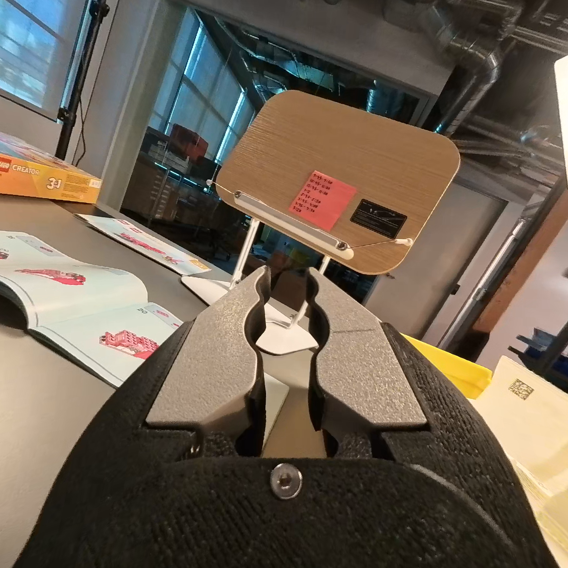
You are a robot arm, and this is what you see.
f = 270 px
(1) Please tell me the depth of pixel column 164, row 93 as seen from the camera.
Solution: Around 386.3 centimeters
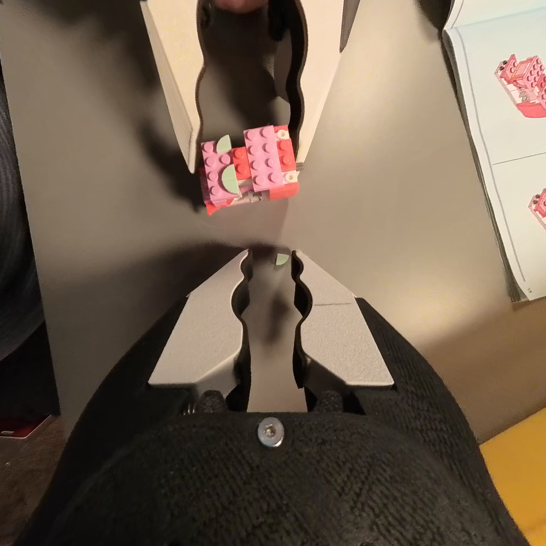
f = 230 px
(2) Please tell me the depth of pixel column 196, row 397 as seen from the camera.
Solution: Around 6.4 centimeters
